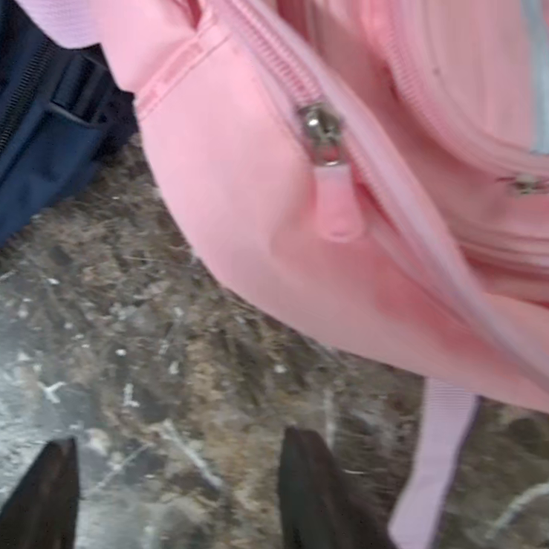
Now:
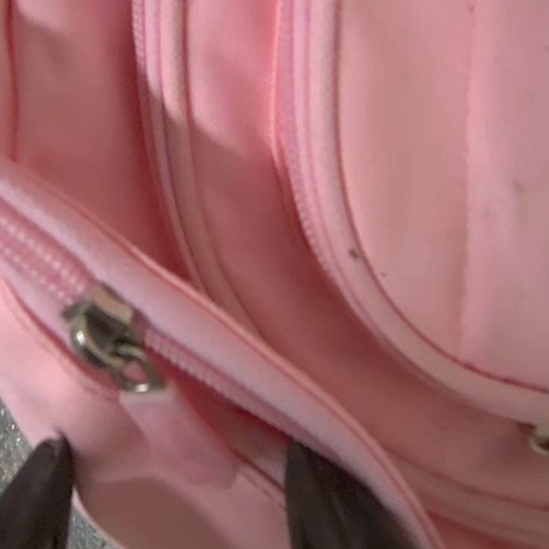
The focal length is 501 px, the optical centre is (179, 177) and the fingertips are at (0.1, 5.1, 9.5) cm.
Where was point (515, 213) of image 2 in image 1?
[506, 54]
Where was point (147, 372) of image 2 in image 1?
[338, 153]
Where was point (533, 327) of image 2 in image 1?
[519, 115]
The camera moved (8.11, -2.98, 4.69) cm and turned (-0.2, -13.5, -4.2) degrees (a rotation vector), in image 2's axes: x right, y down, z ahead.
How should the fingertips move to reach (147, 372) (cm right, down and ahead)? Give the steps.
Match in image 1: (338, 153)
Lens distortion: small
Corrected for the turn = (338, 153) rotated by (0.2, 13.5, 4.2) degrees = (483, 166)
Parallax in x = 483 - 147 = 336 px
Pixels from centre = 483 - 179 = 304 px
Depth = (focal length * move right - pixels from centre * move ahead) / parallax = (501 * 8.11 - 304 * 4.69) / 336 = (4063.11 - 1425.76) / 336 = 2637.35 / 336 = 7.8 cm
Right of the camera: about -0.5 cm
Down from the camera: about 2.8 cm
Offset = (right, down, depth) - fingertips = (-0.5, 2.8, 7.8) - (0.1, 5.1, 9.5) = (-0.6, -2.3, -1.7) cm
Between the fingers? no
